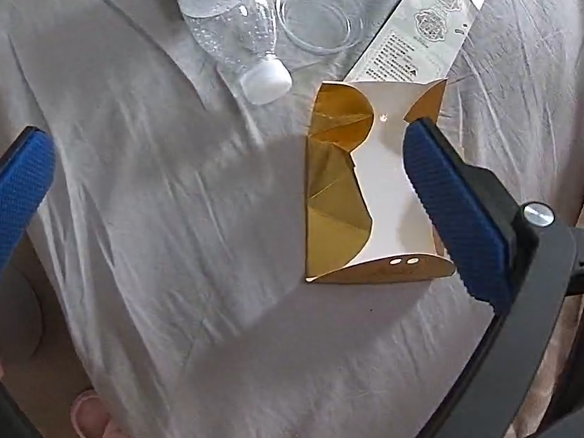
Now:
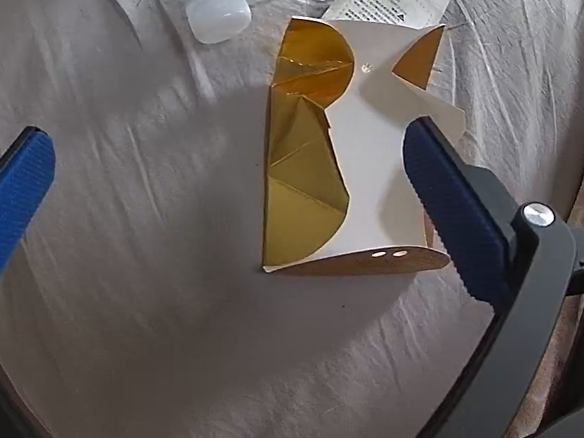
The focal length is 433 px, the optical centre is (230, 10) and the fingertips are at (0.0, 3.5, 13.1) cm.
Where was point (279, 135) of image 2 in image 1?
[316, 174]
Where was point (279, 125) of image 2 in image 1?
[315, 166]
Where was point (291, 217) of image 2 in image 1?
[327, 237]
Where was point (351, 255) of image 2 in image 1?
[373, 263]
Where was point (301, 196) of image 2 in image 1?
[334, 220]
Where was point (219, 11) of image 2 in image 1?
[266, 79]
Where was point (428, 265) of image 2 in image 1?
[439, 273]
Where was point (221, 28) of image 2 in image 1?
[268, 92]
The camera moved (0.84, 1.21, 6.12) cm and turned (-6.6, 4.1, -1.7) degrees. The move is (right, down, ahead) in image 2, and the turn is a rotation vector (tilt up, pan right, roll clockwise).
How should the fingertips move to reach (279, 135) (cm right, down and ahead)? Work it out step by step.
In image 1: (316, 174)
Lens distortion: too large to triangulate
Estimated depth ≈ 21.7 cm
Right of the camera ≈ 2.5 cm
Down from the camera ≈ 6.5 cm
Offset = (right, down, depth) − fingertips = (2.5, 6.5, 21.7) − (0.0, 3.5, 13.1) = (2.5, 3.0, 8.6) cm
Is that point where the fingertips would close? no
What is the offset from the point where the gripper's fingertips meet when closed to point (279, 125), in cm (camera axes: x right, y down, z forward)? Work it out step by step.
In image 1: (315, 166)
Lens distortion: too large to triangulate
Estimated depth ≈ 22.0 cm
Right of the camera ≈ 2.5 cm
Down from the camera ≈ 6.0 cm
Offset = (right, down, depth) − fingertips = (2.5, 6.0, 22.0) − (0.0, 3.5, 13.1) = (2.5, 2.5, 8.9) cm
Is that point where the fingertips would close? no
